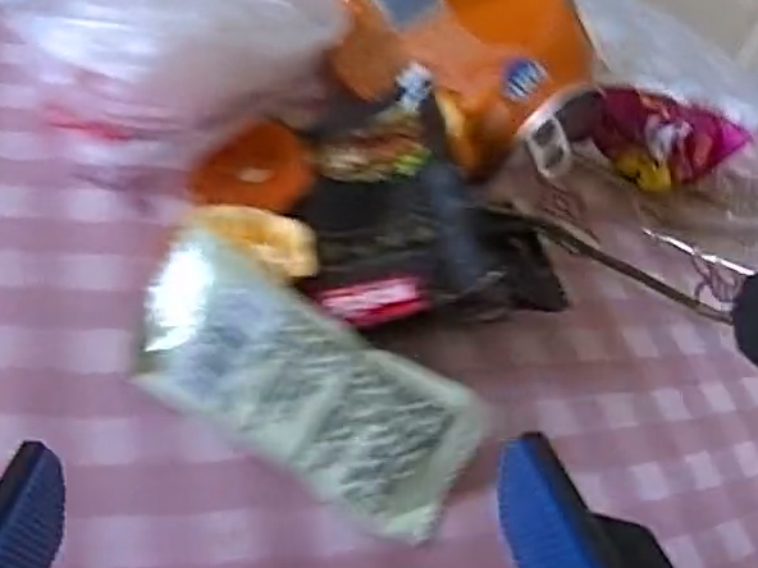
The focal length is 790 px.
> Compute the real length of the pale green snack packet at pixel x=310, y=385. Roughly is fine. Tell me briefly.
Maybe 3in.
